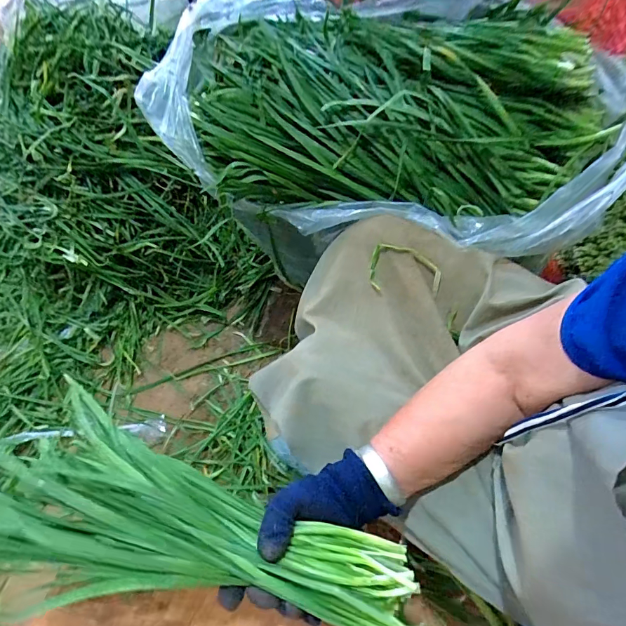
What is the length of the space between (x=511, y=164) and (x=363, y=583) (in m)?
0.481

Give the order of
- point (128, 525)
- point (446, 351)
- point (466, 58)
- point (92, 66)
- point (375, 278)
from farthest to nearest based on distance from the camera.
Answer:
point (92, 66)
point (466, 58)
point (375, 278)
point (446, 351)
point (128, 525)

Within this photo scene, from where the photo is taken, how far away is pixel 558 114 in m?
0.490

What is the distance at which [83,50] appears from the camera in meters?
0.792

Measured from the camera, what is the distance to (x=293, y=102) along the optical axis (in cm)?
51.8

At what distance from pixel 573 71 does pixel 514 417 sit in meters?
0.402

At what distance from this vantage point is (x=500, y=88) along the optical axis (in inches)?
19.41

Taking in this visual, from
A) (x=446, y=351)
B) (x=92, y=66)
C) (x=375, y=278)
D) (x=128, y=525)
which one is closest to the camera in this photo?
(x=128, y=525)

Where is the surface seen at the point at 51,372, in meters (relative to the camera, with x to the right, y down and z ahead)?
(-0.569, 0.133, 0.863)

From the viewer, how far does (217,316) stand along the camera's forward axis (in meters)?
0.916

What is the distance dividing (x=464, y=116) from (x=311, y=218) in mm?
223

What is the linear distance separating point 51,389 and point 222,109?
27.59 inches

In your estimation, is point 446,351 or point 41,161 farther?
point 41,161

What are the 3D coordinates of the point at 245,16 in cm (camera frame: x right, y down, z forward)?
(-9.1, -40.2, 57.6)

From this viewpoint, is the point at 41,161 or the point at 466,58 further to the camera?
the point at 41,161

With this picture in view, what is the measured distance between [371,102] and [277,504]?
472mm

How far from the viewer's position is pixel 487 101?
495 mm

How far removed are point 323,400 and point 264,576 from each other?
17.3cm

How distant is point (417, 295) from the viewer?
0.440 meters

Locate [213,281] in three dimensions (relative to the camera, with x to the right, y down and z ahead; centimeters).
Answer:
(-22.6, -6.9, 91.7)

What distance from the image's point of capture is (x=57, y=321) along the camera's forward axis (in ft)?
2.997

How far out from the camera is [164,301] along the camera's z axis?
36.20 inches
